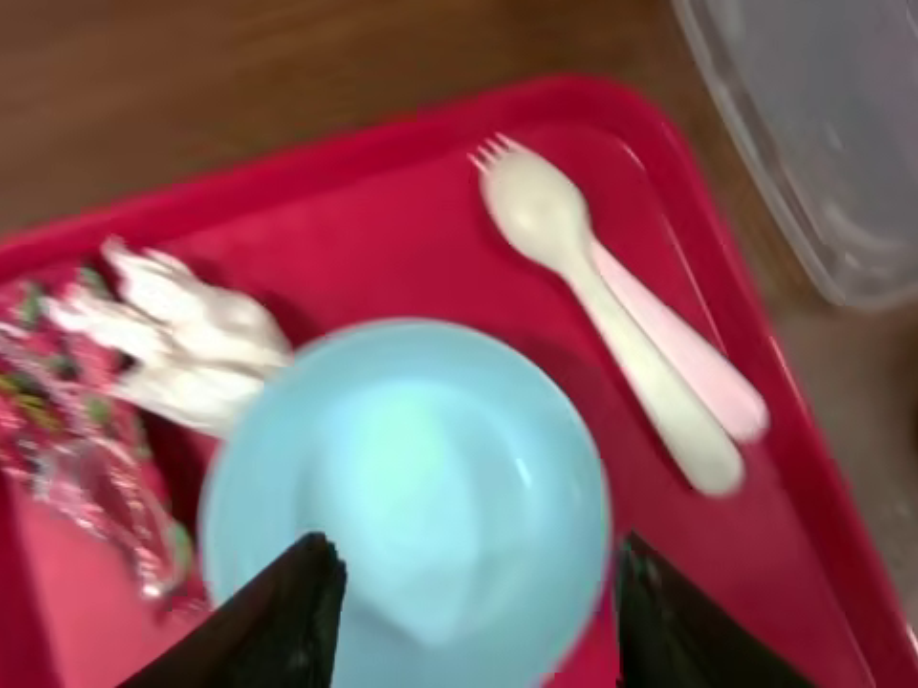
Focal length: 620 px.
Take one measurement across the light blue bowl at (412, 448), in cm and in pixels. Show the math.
Real span ≈ 12.9 cm
Opposite edges: (203, 504), (607, 504)
Apparent span = 607 - 203 = 404 px
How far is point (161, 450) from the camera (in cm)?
22.9
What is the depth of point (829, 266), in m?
0.266
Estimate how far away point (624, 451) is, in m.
0.242
